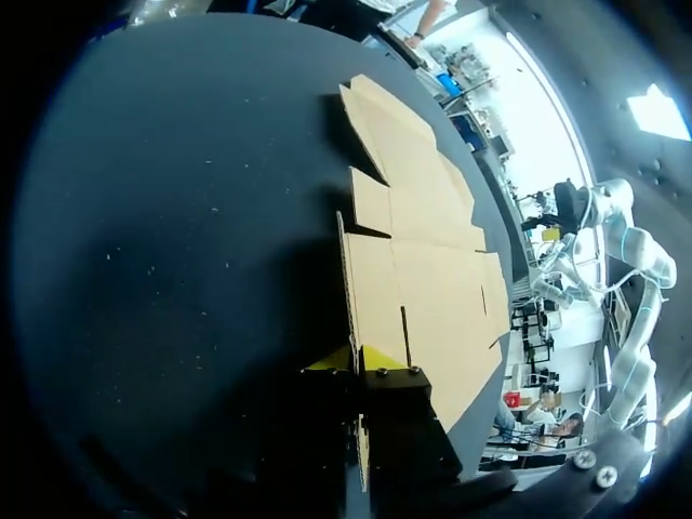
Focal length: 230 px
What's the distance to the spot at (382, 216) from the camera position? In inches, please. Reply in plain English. In this image, the depth of the spot at (382, 216) is roughly 6.1 in.
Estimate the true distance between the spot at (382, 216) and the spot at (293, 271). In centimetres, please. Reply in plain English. A string stretched from the spot at (382, 216) to the spot at (293, 271) would measure 7.6 cm.
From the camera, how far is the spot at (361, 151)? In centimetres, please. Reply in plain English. The spot at (361, 151) sits 17.5 cm from the camera.
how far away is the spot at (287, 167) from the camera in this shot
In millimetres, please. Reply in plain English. The spot at (287, 167) appears at a camera distance of 120 mm.
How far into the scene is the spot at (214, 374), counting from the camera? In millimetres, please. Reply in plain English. Along the camera's viewing axis, the spot at (214, 374) is 71 mm out.
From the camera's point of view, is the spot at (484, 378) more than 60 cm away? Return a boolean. false
